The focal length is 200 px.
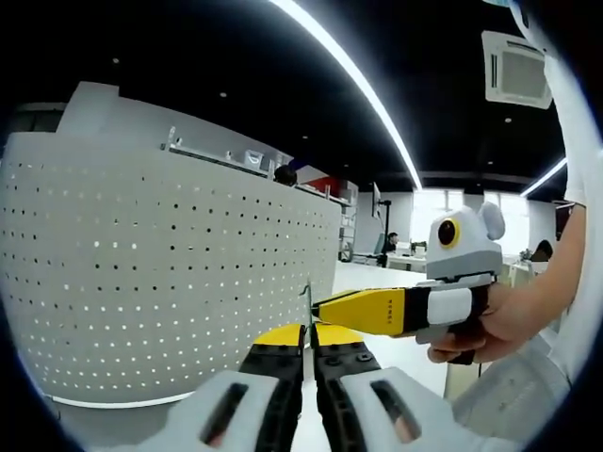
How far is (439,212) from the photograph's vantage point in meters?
4.71

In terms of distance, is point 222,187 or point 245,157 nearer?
point 222,187

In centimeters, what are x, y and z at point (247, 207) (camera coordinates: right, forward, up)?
(-8.7, 29.3, 3.5)

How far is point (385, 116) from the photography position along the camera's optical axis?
6.835 feet

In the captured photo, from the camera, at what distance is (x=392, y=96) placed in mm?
2010

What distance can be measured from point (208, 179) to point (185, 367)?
28.3cm

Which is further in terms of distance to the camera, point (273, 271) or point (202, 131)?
point (202, 131)

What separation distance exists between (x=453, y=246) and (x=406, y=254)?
13.260ft

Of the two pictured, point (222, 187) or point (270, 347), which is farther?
point (222, 187)

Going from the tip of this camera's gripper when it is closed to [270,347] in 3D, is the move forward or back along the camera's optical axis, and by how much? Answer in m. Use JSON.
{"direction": "back", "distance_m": 0.046}

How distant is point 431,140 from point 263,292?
12.711 ft

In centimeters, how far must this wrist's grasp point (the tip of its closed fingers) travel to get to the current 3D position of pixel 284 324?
29.2

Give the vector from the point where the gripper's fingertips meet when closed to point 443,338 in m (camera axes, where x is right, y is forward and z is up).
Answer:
(0.129, 0.005, -0.048)

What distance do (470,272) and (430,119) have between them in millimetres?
3298

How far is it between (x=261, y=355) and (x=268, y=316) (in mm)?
297

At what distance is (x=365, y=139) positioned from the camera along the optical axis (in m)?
3.26

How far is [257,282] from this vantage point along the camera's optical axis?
0.32 meters

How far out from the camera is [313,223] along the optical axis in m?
0.43

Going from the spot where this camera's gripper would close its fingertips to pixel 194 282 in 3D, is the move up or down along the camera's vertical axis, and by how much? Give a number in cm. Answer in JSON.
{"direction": "down", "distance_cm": 2.0}

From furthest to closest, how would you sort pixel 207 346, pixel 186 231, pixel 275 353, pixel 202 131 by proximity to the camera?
1. pixel 202 131
2. pixel 207 346
3. pixel 186 231
4. pixel 275 353

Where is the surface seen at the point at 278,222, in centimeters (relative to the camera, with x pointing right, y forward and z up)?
(-4.6, 34.6, 1.4)

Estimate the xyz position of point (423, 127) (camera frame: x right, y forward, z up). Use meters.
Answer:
(1.949, 2.520, 1.688)

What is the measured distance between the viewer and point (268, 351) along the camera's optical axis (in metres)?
0.07

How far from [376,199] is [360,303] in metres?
2.12

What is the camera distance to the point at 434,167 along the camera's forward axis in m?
3.80

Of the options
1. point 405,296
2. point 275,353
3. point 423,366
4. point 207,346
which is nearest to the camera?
point 275,353

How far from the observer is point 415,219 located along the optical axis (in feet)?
16.40
